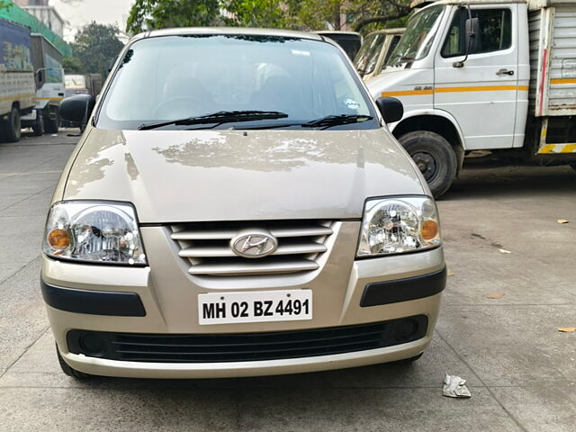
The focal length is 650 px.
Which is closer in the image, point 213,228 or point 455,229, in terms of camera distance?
point 213,228

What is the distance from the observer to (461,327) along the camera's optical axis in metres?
3.81

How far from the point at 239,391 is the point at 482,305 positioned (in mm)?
1914

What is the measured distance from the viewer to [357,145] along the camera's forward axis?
3.06 metres

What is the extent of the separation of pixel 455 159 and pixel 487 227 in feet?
5.90

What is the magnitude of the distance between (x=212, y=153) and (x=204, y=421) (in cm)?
115

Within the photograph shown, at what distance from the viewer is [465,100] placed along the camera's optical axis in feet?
25.8

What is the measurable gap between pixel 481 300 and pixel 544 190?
5.15 m

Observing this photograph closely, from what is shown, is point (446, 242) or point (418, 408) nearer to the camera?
point (418, 408)

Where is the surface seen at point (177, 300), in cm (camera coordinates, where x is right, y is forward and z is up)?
(-41, 238, -31)

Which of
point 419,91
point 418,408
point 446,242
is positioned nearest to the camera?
point 418,408

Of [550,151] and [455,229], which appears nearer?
[455,229]

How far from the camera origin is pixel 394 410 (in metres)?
2.82

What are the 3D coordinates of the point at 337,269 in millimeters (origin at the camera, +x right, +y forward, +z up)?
(190, 2465, -204)

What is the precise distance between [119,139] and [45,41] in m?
25.9

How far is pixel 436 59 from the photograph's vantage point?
7820 millimetres

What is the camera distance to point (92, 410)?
9.20 ft

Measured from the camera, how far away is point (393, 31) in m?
11.1

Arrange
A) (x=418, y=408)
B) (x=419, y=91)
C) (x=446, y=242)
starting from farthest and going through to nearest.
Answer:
(x=419, y=91) → (x=446, y=242) → (x=418, y=408)

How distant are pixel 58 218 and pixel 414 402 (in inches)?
67.6

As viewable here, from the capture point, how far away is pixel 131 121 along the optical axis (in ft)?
10.8

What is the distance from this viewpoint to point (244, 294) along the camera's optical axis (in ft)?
7.86

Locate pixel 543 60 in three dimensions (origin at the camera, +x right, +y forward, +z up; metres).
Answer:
(3.04, 7.71, 1.85)
